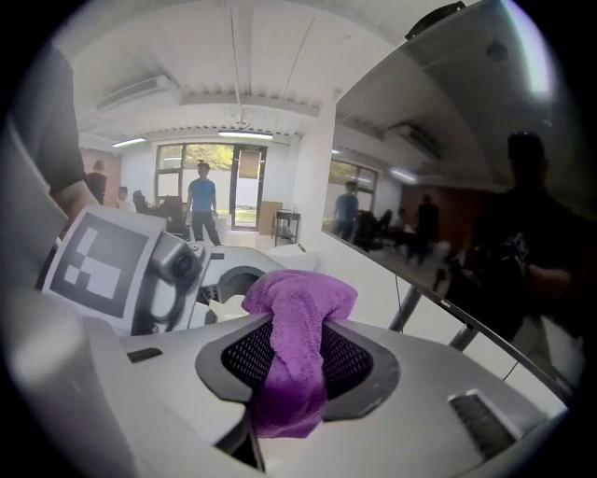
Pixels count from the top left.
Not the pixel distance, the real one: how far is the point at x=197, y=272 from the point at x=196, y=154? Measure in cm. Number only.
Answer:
454.7
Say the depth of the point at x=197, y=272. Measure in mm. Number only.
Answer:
104
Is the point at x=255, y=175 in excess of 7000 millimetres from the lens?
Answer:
Nope.
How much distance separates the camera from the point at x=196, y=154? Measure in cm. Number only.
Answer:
296.6
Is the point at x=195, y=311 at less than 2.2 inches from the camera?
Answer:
Nope.
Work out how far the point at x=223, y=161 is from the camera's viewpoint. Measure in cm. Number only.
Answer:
327.7
